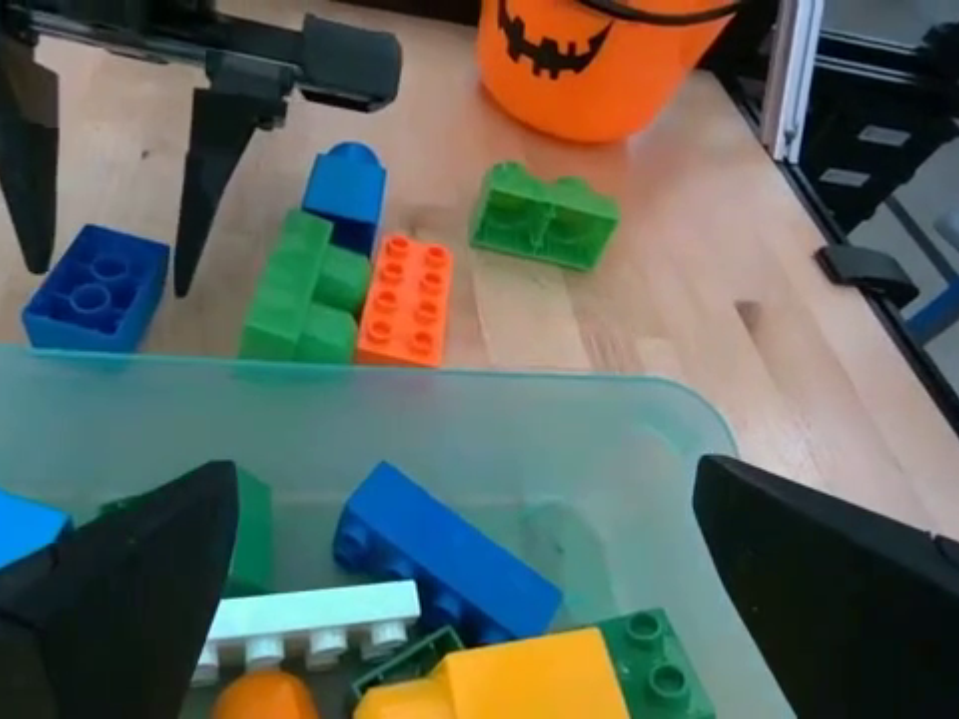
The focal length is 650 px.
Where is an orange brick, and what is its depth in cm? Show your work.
Position in the image: (406, 300)
Edges: (366, 297), (447, 303)
Span in the image = sqrt((447 - 366)^2 + (303 - 297)^2) = 81 px
Actual span ≈ 3.2 cm
Distance from the camera = focal length * actual span / span in the image = 650 * 3.2 / 81 = 25.7 cm
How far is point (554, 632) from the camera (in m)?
0.206
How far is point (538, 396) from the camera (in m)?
0.188
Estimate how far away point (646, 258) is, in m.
0.335
